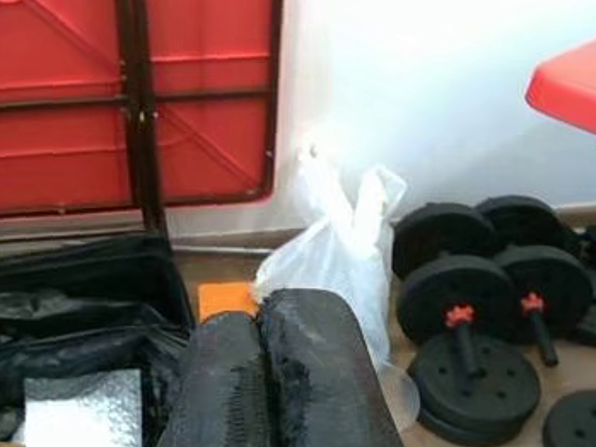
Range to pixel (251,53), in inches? Pixel (251,53) lies at roughly 45.7 inches from the camera.
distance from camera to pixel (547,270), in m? From where the picture was taken, pixel (547,270) is about 1.245 meters away.
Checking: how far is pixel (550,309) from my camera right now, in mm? The distance between the lens and pixel (550,309) is 1292 millimeters.
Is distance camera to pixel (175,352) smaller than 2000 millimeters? Yes.
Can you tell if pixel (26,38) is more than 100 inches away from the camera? No.
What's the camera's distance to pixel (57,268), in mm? The estimated depth of pixel (57,268) from the camera is 963 millimeters.
